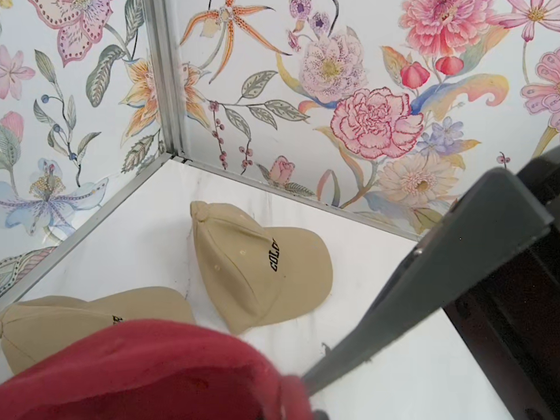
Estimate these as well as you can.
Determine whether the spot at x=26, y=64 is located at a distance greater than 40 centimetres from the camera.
Yes
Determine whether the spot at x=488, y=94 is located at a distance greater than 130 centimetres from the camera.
No
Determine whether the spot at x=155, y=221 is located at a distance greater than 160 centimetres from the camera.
No
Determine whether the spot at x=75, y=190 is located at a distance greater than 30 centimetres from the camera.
Yes
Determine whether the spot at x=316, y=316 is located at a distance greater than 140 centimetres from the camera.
No
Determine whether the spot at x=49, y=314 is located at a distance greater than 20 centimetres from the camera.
Yes
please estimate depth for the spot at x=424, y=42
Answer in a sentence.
The camera depth at the spot at x=424, y=42 is 58.4 centimetres.
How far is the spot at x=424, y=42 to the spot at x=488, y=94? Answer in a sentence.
A string stretched from the spot at x=424, y=42 to the spot at x=488, y=94 would measure 12.5 centimetres.
